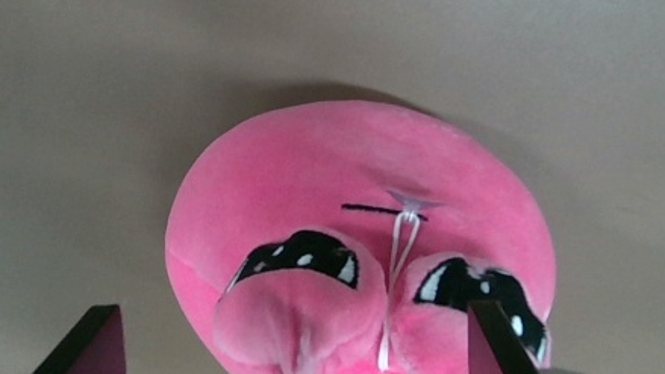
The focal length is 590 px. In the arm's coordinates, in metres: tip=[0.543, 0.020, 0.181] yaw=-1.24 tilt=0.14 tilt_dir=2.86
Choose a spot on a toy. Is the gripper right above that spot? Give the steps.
Toy: pixel (334, 302)
Spot straight below the gripper: (329, 171)
Offset right in the picture ≈ 0.007 m
Offset up in the picture ≈ -0.016 m
Picture right, in the arm's axes = (cos(yaw), sin(yaw)) = (cos(-1.24), sin(-1.24)) = (0.325, -0.946)
Picture up, in the arm's axes = (-sin(yaw), cos(yaw)) = (0.946, 0.325)
Move = offset right * picture right + offset up * picture up = 0.007 * (0.325, -0.946) + (-0.016) * (0.946, 0.325) = (-0.013, -0.012) m
Goal = tip + move = (0.543, 0.020) + (-0.013, -0.012) = (0.530, 0.008) m
Length of the move = sqrt((-0.013)^2 + (-0.012)^2) = 0.018 m
Lined up (within 0.02 m)? 0.018 < 0.02, so yes
